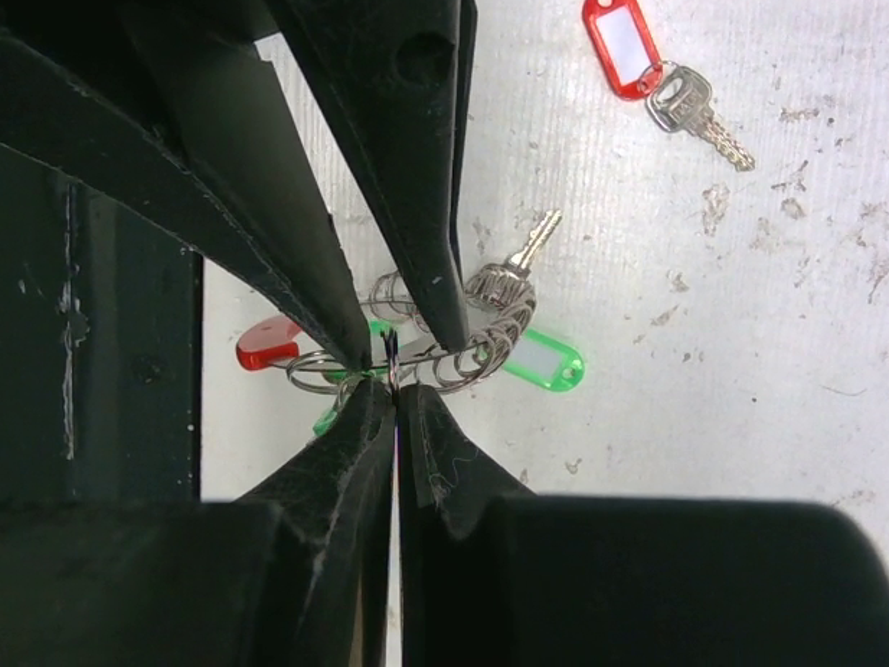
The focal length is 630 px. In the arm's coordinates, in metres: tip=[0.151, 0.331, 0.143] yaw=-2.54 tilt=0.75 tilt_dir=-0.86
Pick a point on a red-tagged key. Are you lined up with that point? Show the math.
Red-tagged key: at (613, 18)
Going straight down, the gripper lands at: (431, 322)
Error right in the picture ≈ 0.075 m
Error up in the picture ≈ 0.129 m
Picture right, in the arm's axes = (cos(yaw), sin(yaw)) = (cos(-2.54), sin(-2.54)) = (-0.824, -0.566)
Picture up, in the arm's axes = (-sin(yaw), cos(yaw)) = (0.566, -0.824)
Move = error right × picture right + error up × picture up = 0.075 × (-0.824, -0.566) + 0.129 × (0.566, -0.824) = (0.011, -0.149) m
New position = tip + move = (0.151, 0.331) + (0.011, -0.149) = (0.162, 0.182) m
Distance to move = √(0.011² + (-0.149)²) = 0.149 m
Lined up (within 0.02 m)? 0.149 ≥ 0.02, so no
